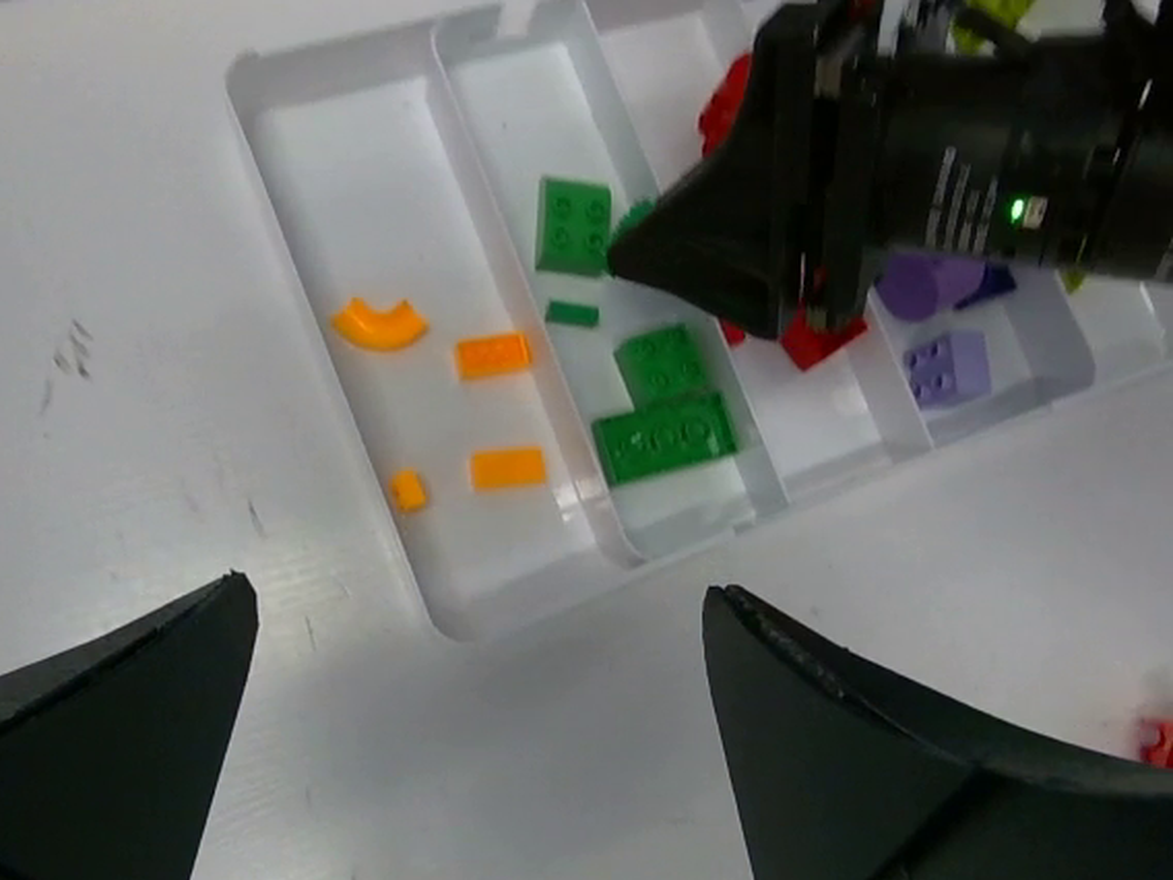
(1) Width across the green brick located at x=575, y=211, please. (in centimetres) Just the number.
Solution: 3.4
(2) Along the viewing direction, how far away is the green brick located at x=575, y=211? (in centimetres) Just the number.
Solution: 37.6
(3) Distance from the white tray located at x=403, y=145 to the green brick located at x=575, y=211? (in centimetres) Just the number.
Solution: 9.0
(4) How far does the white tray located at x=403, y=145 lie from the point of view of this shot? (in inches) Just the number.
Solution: 15.3
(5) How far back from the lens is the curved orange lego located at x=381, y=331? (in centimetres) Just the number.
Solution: 36.4
